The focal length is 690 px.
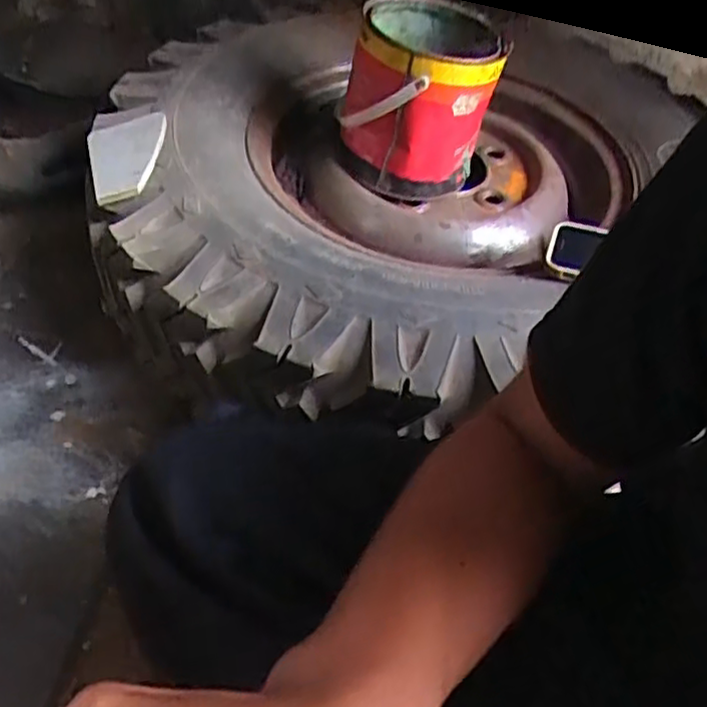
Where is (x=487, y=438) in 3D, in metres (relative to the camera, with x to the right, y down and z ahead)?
(0.074, 0.047, 0.384)

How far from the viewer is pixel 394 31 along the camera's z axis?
2.413 ft

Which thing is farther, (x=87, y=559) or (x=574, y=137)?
(x=574, y=137)

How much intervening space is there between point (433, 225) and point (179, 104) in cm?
29.8

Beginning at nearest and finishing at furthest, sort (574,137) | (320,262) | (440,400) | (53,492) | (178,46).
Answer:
(440,400), (320,262), (53,492), (178,46), (574,137)

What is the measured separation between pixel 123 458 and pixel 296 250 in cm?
28.2

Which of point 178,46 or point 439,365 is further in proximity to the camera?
point 178,46

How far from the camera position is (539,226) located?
2.443 feet

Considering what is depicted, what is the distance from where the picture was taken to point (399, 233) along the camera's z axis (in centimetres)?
71.0

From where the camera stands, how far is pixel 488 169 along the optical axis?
32.07 inches

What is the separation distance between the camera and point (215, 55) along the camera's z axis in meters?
0.817

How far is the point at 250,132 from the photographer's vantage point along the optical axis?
0.777 meters

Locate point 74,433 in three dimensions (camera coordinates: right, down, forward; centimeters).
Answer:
(-29.2, 8.3, 72.8)

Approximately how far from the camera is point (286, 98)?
2.738 feet

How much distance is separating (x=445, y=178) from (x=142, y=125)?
12.35 inches

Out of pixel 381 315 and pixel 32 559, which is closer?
pixel 381 315

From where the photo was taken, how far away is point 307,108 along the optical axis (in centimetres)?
84.0

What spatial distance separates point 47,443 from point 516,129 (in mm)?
643

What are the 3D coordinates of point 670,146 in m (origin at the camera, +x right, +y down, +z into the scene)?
(0.354, -0.231, 0.772)

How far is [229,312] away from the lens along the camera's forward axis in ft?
1.889

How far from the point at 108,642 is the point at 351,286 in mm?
372

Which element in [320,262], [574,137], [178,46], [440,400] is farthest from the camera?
[574,137]

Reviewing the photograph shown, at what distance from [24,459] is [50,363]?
4.85 inches
